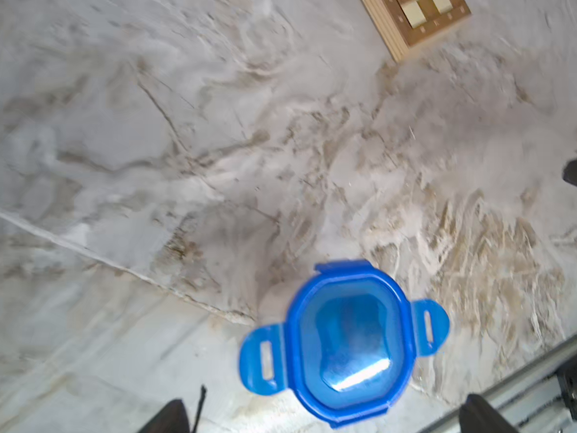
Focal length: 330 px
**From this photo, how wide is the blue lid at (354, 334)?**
8.4 cm.

